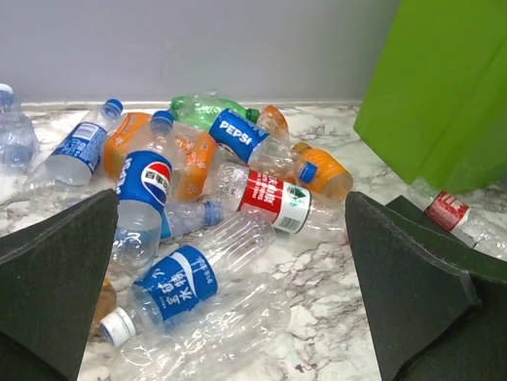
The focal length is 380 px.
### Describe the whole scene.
Many plastic bottles lie in a jumble on a white and grey marbled surface, with labels in blue, red and orange. Two dark gripper fingers reach in from the left and right sides. A plain pale wall is behind the bottles.

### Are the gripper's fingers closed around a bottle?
No, they are open.

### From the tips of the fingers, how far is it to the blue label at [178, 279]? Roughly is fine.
roughly 27 centimeters

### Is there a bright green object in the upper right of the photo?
Yes, a large bright green object stands in the upper right.

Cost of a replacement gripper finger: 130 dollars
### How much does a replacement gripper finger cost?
A replacement gripper finger costs 130 dollars.

